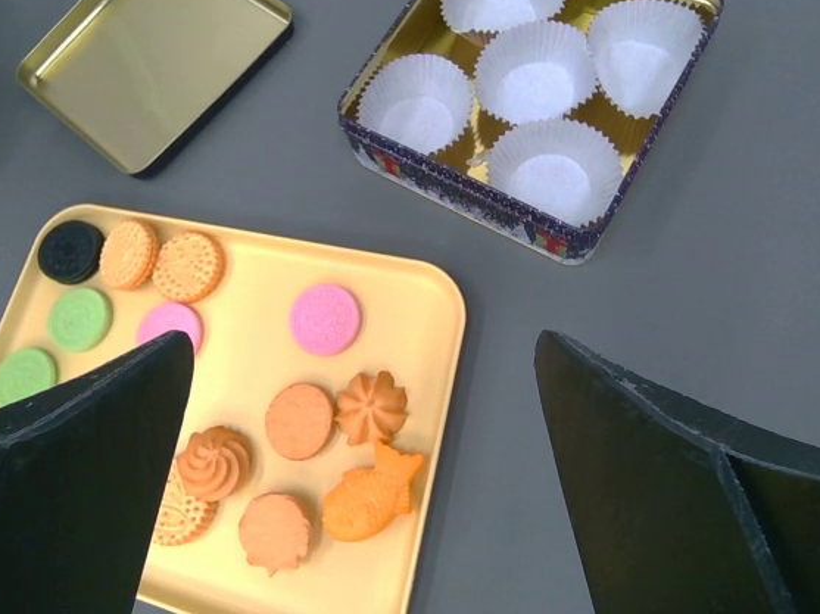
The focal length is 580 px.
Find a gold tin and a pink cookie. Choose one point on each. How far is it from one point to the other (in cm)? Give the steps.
Gold tin: pixel (172, 28), depth ~ 46.3 cm
Pink cookie: pixel (326, 312), depth ~ 35.6 cm
Offset across the image ~ 25.8 cm
Depth offset = 46.3 - 35.6 = 10.7 cm
Total distance = sqrt(offset across the image**2 + depth offset**2) = sqrt(25.8**2 + 10.7**2) = 27.9 cm
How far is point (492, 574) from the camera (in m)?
0.299
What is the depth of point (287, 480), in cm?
33.3
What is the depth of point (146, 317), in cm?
37.8
